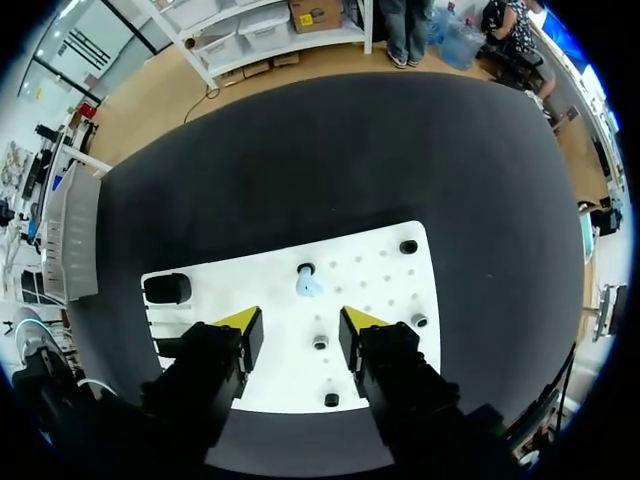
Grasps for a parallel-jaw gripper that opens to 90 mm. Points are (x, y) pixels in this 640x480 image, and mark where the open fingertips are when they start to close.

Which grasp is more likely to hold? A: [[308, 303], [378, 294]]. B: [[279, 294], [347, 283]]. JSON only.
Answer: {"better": "B", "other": "slips"}

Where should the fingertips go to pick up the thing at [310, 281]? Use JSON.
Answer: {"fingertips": [[285, 282], [333, 269]]}

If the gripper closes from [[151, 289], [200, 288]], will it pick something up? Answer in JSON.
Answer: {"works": true}

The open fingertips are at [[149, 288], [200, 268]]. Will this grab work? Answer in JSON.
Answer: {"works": true}

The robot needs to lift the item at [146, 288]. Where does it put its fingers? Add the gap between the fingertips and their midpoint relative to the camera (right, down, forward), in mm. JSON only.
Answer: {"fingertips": [[169, 263], [178, 312]], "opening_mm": 50, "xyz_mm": [-133, 54, 174]}

